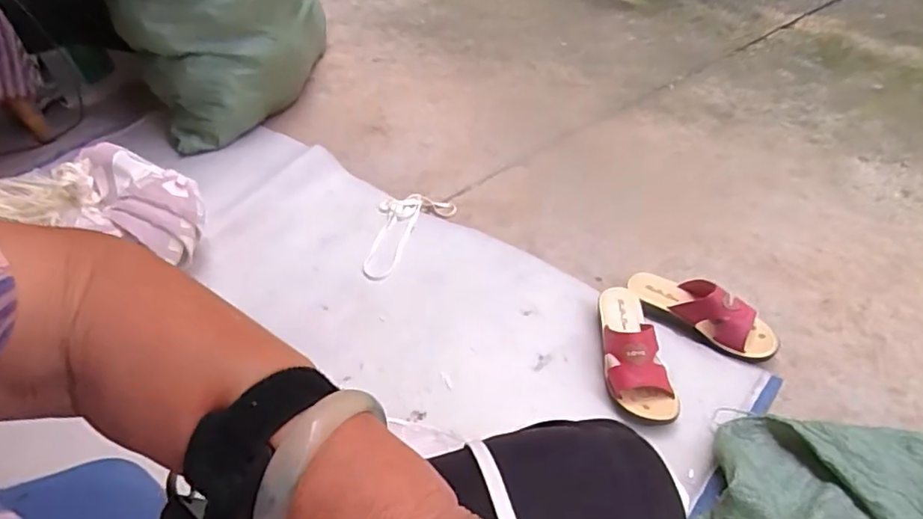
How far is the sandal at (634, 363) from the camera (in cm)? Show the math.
Opposite edges: (609, 287), (654, 422)
Physical span ≈ 20.8 cm
Apparent span = √((654 - 609)² + (422 - 287)²) = 142 px
Focal length ≈ 580 px
Depth = focal length × physical span / apparent span = 580 × 20.8 / 142 = 85.0 cm
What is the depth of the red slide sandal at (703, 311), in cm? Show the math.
Opposite edges: (637, 272), (774, 354)
Physical span ≈ 24.6 cm
Apparent span = √((774 - 637)² + (354 - 272)²) = 160 px
Depth = focal length × physical span / apparent span = 580 × 24.6 / 160 = 89.2 cm
